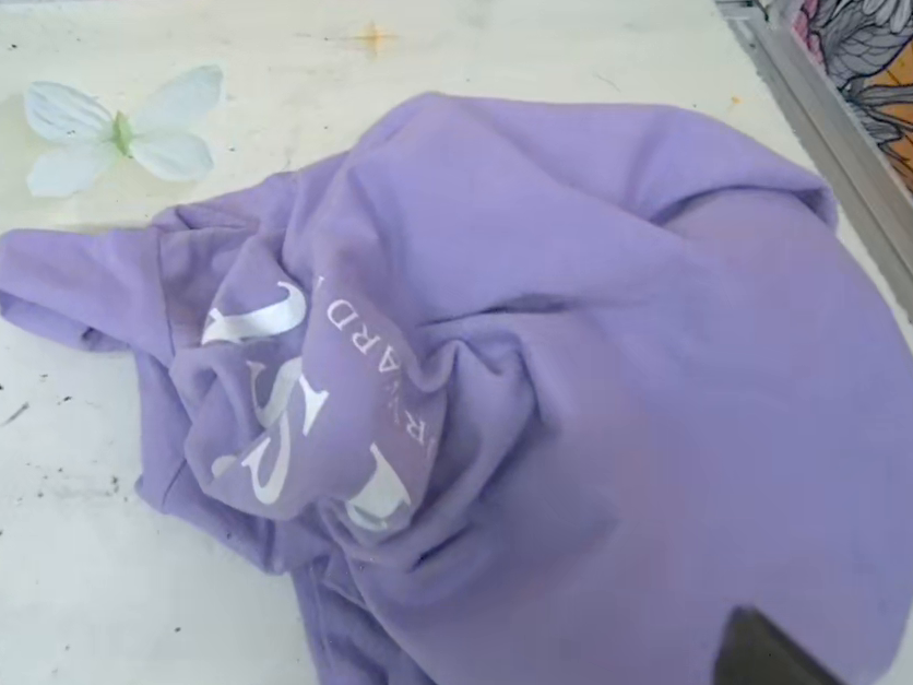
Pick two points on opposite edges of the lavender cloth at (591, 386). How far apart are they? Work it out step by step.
True size ≈ 21.2 cm
Edge pixels: (297, 591), (833, 219)
Size in the image = √((833 − 297)² + (591 − 219)²) = 652 px
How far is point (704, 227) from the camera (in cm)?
23.4
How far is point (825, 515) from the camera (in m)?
0.220
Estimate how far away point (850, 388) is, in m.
0.227
